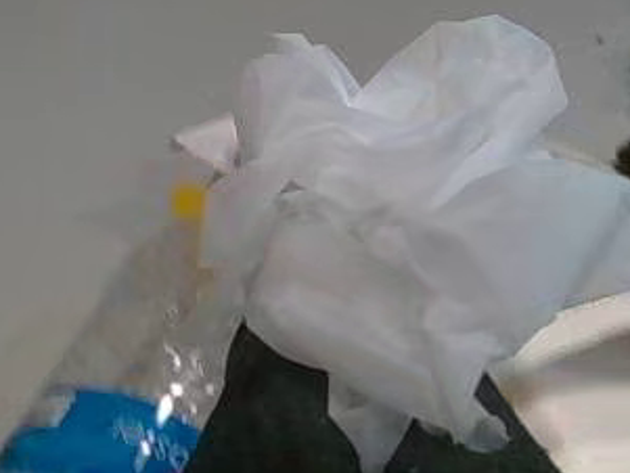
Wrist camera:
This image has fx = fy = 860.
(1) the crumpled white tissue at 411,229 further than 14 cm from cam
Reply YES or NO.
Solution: NO
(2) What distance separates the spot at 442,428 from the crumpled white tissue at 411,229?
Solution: Estimated: 1.7 cm.
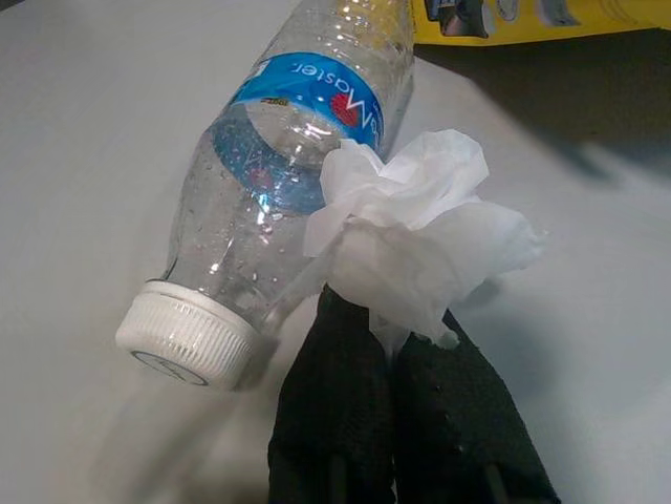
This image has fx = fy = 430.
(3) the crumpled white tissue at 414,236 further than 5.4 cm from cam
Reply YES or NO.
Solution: YES
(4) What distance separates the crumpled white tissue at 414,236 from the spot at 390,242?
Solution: Estimated: 0.4 cm.
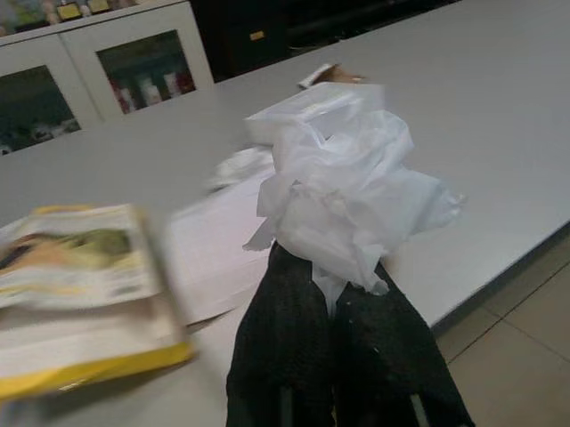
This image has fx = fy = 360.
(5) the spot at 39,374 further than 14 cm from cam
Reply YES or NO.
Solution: YES
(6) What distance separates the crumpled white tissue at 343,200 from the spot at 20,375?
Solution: Estimated: 18.3 cm.
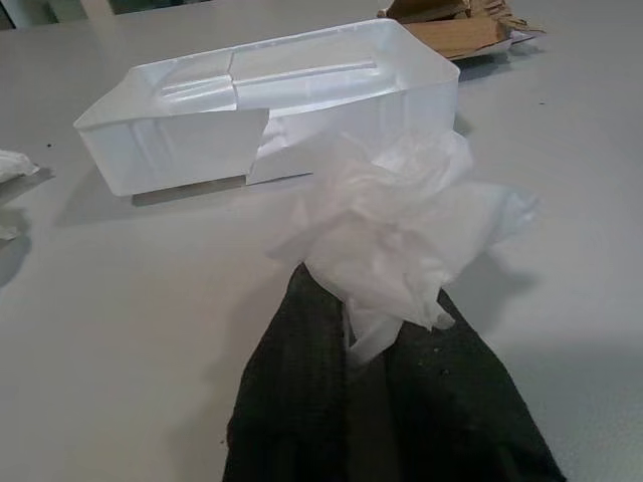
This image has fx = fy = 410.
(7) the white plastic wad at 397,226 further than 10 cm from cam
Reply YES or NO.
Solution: NO
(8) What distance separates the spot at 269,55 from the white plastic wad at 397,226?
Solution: Estimated: 13.6 cm.
